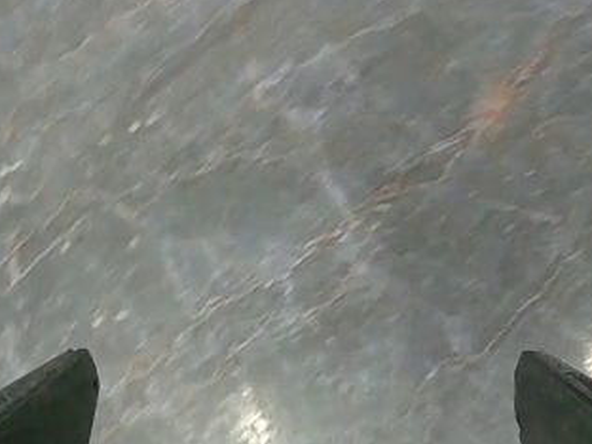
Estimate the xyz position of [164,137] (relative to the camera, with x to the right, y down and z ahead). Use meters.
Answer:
(-0.051, -0.032, 0.289)

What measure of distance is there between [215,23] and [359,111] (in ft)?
0.218

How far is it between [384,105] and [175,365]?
0.406ft

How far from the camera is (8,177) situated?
1.004 feet

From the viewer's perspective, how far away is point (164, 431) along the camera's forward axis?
0.279 metres

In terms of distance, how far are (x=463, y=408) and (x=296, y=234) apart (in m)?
0.085

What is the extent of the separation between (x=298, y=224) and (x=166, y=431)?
94mm

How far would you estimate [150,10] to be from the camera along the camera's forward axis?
0.967ft

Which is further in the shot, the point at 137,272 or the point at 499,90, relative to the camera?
the point at 137,272

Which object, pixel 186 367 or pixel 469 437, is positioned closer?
pixel 469 437

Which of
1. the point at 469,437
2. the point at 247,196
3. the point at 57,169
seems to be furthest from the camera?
the point at 57,169

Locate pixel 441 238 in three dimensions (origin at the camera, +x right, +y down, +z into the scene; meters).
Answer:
(0.051, 0.006, 0.258)

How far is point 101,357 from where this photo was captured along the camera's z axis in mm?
289

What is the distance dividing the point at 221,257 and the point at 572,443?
0.181 meters

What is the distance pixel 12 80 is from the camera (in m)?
0.309

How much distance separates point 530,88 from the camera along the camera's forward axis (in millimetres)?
254

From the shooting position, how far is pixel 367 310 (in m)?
0.263

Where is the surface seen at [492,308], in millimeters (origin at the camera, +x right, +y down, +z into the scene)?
(67, 30, 251)

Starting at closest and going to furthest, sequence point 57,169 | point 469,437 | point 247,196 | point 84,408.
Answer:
point 84,408 → point 469,437 → point 247,196 → point 57,169

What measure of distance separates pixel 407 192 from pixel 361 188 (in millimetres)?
16

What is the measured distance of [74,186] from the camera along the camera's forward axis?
29.8cm

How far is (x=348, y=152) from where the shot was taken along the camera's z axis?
269 mm
